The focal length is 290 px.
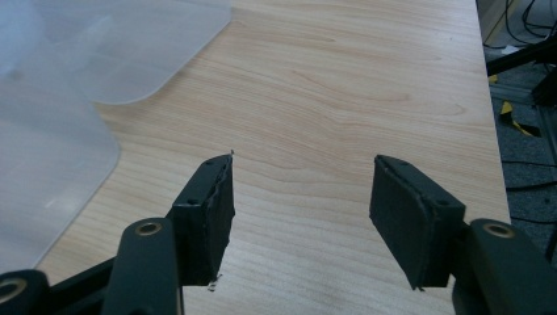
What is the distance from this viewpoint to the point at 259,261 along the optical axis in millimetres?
156

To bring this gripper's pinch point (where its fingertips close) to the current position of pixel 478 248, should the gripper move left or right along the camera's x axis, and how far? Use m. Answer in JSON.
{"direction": "right", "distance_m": 0.034}

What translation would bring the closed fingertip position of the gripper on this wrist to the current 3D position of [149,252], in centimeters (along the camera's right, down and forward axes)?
(-3.6, 1.3, -5.4)

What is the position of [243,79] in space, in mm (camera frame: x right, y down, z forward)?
(-29, -67, 244)

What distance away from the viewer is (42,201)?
17.6cm

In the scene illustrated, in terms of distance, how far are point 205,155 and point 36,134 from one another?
93 millimetres

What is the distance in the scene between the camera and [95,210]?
0.572ft

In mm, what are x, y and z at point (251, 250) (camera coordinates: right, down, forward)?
(-15, 52, 160)

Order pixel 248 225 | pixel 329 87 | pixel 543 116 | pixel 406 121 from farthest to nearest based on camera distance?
pixel 543 116, pixel 329 87, pixel 406 121, pixel 248 225

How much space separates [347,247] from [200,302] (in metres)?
0.08

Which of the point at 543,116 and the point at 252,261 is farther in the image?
the point at 543,116

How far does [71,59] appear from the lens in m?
0.26

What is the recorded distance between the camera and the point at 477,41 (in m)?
0.28

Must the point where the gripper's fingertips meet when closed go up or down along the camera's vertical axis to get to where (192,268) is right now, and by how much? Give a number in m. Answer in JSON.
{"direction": "down", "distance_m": 0.022}

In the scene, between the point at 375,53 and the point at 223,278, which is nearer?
the point at 223,278

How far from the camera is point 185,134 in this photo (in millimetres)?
209

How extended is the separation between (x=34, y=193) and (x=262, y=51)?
0.20 m

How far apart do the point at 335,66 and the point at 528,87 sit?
1.38 metres

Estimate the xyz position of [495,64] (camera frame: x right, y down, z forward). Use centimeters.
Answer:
(84.5, -35.8, 109.8)

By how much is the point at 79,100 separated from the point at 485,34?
1.59m

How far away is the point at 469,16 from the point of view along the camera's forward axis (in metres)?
0.31

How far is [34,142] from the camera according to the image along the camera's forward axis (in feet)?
0.51

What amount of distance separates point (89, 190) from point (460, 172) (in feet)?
0.79

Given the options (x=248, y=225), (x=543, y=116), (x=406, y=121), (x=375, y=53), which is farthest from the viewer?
(x=543, y=116)

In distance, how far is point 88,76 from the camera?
247 millimetres

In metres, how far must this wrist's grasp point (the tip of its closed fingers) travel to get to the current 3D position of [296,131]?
0.10

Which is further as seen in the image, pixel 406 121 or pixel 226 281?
pixel 406 121
